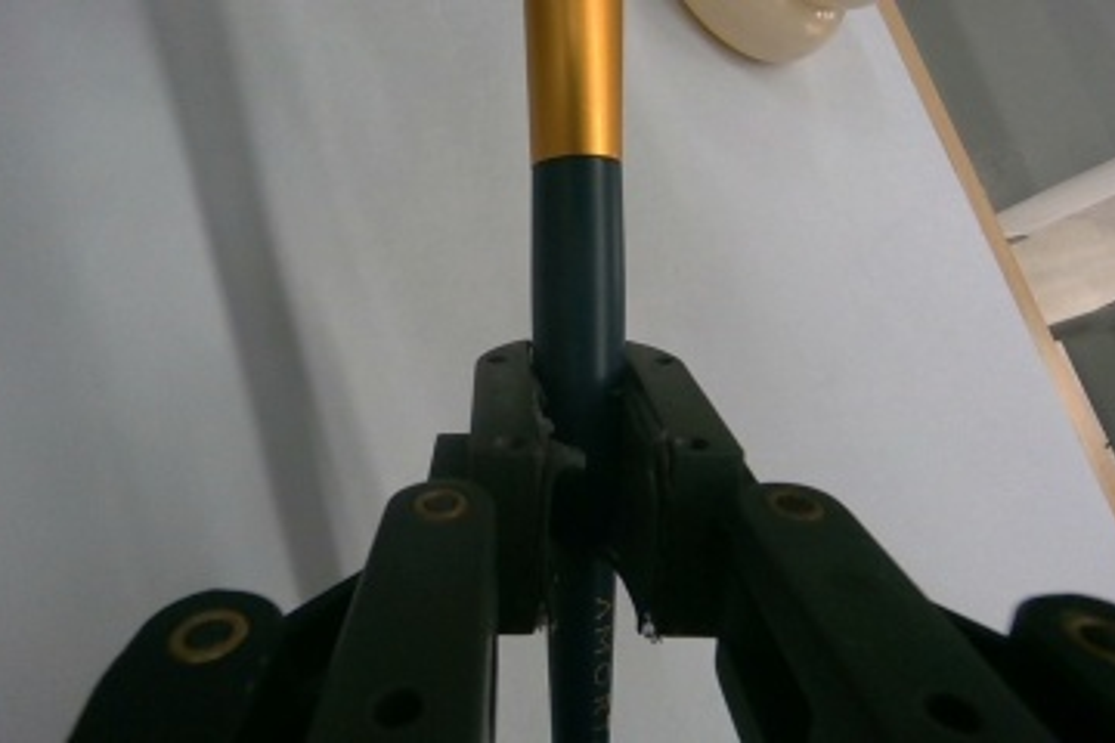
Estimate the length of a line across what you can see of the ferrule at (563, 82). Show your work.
Real span ≈ 1.1 cm
Edge pixels: (528, 82), (620, 82)
Span in pixels = 620 - 528 = 92 px
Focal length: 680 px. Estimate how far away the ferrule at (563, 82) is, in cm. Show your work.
Depth = focal length × real span / span in pixels = 680 × 1.1 / 92 = 8.1 cm
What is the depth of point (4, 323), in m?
0.122
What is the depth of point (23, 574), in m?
0.112
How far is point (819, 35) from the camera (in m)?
0.286
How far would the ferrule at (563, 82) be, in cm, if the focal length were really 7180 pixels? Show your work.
Depth = focal length × real span / span in pixels = 7180 × 1.1 / 92 = 85.8 cm
